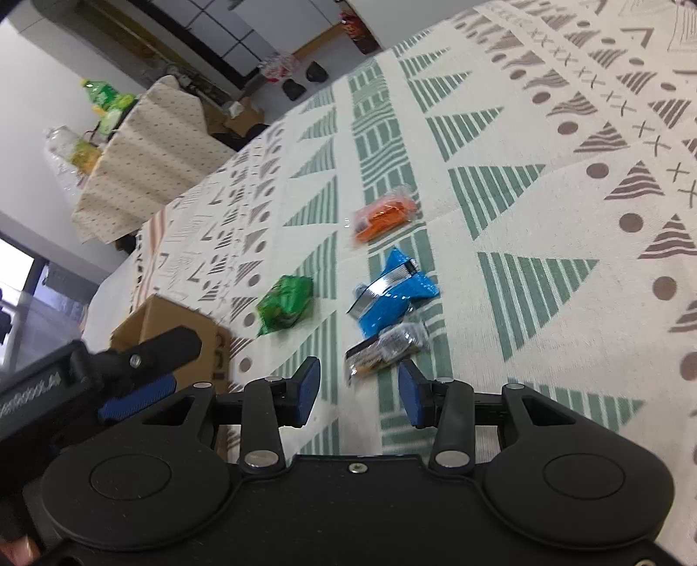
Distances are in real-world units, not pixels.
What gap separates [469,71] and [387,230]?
20.7 cm

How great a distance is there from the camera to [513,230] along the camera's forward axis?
0.188m

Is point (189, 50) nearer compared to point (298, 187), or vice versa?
point (298, 187)

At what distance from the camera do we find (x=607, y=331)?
131mm

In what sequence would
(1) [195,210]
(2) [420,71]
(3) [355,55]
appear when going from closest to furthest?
(2) [420,71]
(1) [195,210]
(3) [355,55]

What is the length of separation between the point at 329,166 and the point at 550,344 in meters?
0.290

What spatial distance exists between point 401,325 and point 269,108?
7.231 feet

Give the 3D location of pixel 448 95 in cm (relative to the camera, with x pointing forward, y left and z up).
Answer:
(27.8, -9.1, 19.2)

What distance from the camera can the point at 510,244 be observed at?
0.610 feet

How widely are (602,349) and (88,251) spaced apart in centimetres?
193.6

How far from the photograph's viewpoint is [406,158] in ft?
0.908

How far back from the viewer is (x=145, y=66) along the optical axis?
2.017 metres

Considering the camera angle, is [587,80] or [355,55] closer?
[587,80]

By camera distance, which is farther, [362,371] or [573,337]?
[362,371]

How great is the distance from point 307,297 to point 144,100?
84.9cm

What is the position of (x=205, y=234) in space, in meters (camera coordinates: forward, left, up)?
(0.508, 0.261, 0.089)

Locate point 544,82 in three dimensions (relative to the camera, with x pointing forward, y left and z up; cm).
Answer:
(21.2, -16.6, 18.1)

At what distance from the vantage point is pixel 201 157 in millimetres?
804

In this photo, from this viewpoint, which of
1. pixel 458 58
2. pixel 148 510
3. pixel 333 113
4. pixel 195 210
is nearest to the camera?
pixel 148 510

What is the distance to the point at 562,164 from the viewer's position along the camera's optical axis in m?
0.182

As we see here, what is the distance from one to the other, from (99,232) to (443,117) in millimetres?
958

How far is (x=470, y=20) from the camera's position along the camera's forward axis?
1.024 feet

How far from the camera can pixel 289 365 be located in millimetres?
252
